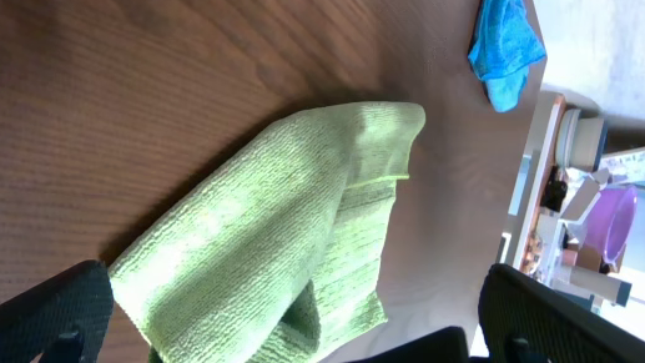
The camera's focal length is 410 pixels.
Q1. To center the gripper on the cloth seen at <245, 277>, go left or right?
A1. Left.

Q2. Tell me the distance from the viewpoint to the cloth seen at <245, 277>.
A2. Approximately 196 millimeters.

